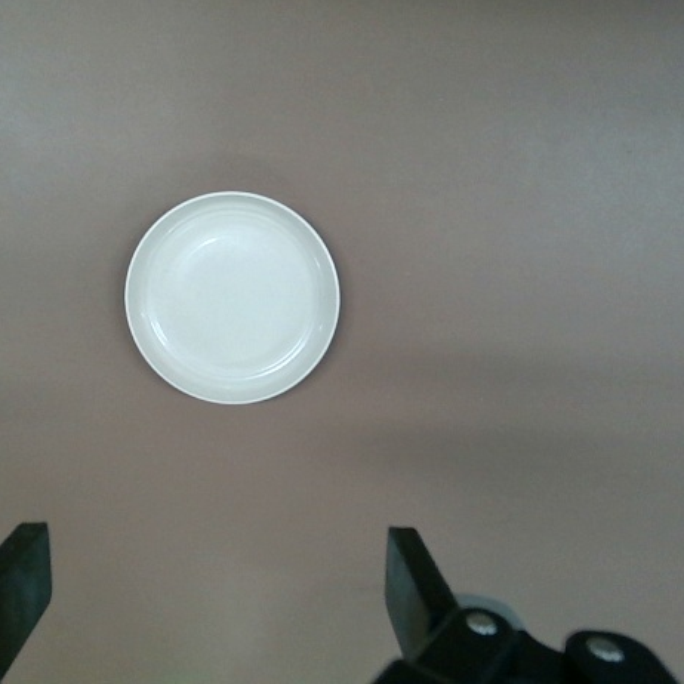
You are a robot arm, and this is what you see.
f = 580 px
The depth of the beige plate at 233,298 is 55.4 centimetres.
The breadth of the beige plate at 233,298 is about 20.2 centimetres.
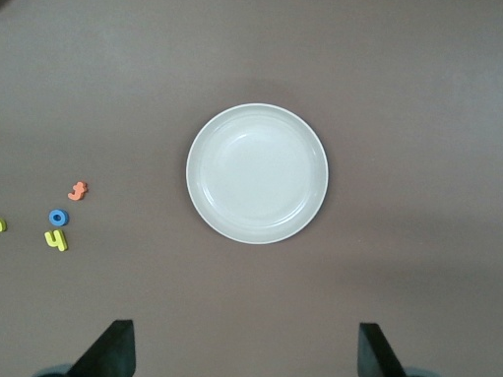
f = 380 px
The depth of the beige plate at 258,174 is 55.6 centimetres.
